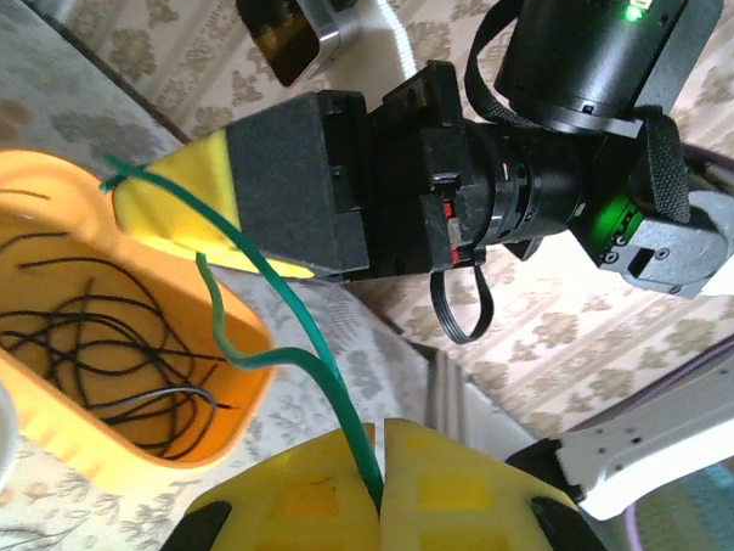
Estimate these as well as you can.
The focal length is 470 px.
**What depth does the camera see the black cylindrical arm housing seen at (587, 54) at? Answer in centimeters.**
17.5 centimeters

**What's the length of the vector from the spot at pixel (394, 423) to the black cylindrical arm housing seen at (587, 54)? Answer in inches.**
6.3 inches

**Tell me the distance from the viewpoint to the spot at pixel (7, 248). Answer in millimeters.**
342 millimeters

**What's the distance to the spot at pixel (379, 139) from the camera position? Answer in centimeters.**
17.0 centimeters

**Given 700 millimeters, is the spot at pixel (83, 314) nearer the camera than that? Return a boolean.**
true

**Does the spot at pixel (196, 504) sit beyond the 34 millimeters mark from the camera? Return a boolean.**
true

